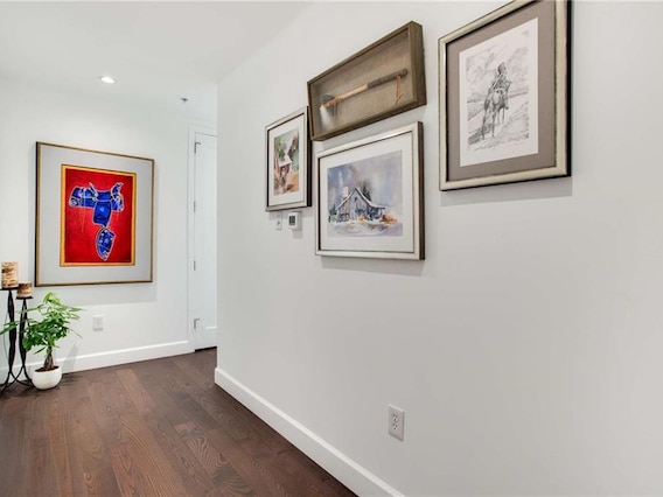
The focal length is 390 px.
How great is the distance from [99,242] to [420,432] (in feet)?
10.1

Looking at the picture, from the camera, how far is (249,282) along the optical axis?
2601 millimetres

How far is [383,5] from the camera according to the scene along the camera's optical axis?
1659 millimetres

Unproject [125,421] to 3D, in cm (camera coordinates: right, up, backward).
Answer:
(-126, -106, -235)

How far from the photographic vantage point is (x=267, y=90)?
95.7 inches

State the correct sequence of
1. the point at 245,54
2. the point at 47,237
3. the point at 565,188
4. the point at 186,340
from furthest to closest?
the point at 186,340
the point at 47,237
the point at 245,54
the point at 565,188

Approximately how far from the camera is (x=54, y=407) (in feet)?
8.35

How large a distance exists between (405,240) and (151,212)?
2.90m

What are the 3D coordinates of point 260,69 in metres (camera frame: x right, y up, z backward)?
(-0.45, 1.14, -2.49)

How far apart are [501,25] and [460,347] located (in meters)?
1.04

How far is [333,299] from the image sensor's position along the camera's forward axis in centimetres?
191

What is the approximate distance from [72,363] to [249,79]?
274 centimetres

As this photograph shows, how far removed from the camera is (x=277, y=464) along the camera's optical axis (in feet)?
6.36

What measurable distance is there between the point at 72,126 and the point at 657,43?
149 inches

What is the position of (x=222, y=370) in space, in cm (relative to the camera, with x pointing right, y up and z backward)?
(-83, -93, -297)

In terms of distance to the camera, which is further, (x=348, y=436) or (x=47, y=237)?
(x=47, y=237)

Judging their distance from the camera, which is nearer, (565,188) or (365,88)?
(565,188)

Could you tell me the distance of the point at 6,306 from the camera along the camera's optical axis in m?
2.97

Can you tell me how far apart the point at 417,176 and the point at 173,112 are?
3.09 m

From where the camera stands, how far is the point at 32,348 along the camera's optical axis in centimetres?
301

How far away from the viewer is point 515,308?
1.23 metres

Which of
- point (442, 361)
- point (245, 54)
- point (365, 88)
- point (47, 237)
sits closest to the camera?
point (442, 361)

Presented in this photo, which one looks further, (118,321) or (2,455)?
(118,321)
